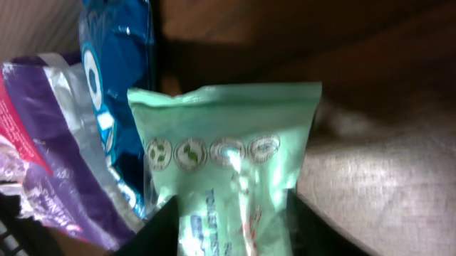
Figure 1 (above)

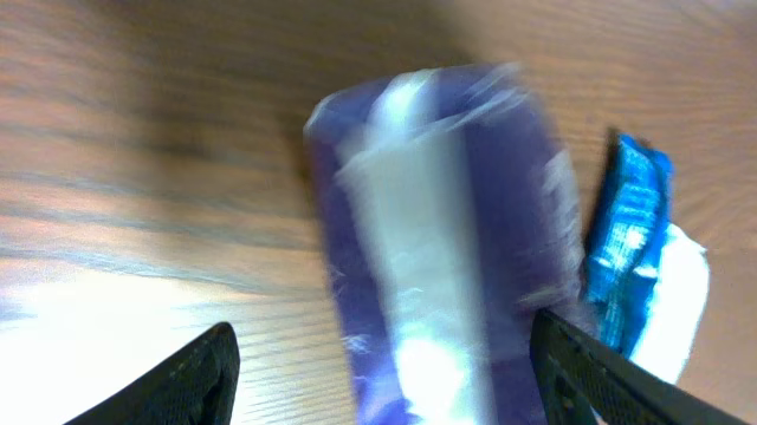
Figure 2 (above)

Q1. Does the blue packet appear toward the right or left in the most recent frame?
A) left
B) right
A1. B

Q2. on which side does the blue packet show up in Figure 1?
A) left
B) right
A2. A

